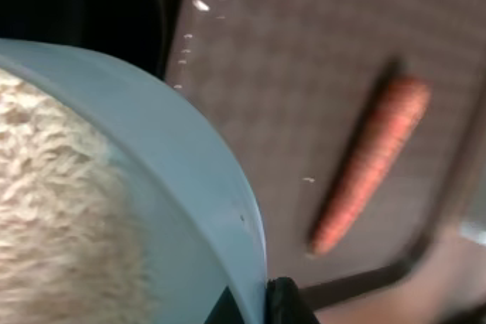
Q: Would the carrot-like stick go between two walls 2 inches apart?
A: yes
Q: Could you tell me how long the carrot-like stick is in the real world, in inches?
A: Maybe 5.1 inches.
Q: distance from camera to the carrot-like stick, in inches?
A: Somewhere near 10.7 inches.
